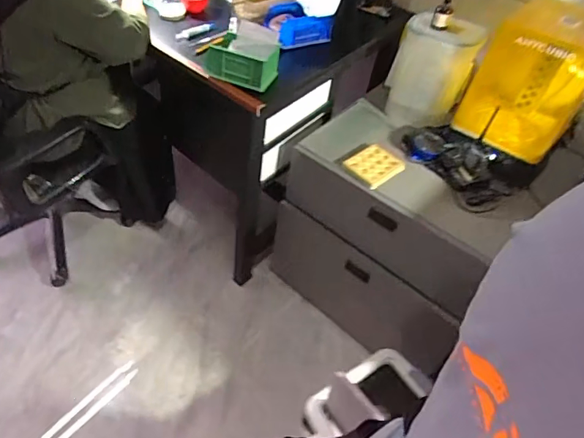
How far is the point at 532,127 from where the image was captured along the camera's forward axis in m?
1.26

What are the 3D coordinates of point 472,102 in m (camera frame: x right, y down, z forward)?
(0.446, -0.303, 1.247)

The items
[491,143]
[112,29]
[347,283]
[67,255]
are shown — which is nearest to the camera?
[112,29]

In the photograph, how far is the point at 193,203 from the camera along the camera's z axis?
1800 mm

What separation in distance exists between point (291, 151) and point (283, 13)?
1.235 feet

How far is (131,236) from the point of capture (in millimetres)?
1678

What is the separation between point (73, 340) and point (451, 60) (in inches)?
54.06

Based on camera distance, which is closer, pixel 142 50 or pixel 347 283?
pixel 142 50

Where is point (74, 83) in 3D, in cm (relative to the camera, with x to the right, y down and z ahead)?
(-61.7, -38.5, 116.9)

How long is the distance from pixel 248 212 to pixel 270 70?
646 millimetres

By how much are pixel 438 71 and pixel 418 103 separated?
0.12m

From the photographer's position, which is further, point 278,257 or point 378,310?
point 278,257

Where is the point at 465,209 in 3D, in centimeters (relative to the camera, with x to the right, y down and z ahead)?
(38.8, -2.7, 115.0)

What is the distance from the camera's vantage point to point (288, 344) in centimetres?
154.6

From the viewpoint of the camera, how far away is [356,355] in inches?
61.57

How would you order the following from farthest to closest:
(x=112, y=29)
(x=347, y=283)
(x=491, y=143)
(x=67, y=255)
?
(x=67, y=255) → (x=347, y=283) → (x=491, y=143) → (x=112, y=29)

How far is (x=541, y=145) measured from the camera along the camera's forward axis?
1.18m

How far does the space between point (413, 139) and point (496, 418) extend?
1043 mm

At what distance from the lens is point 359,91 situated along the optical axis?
145.8 cm

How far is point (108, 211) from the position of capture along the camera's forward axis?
164.5 cm

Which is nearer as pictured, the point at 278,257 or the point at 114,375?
the point at 114,375

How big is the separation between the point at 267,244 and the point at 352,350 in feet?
1.45

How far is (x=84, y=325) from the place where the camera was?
141.8cm
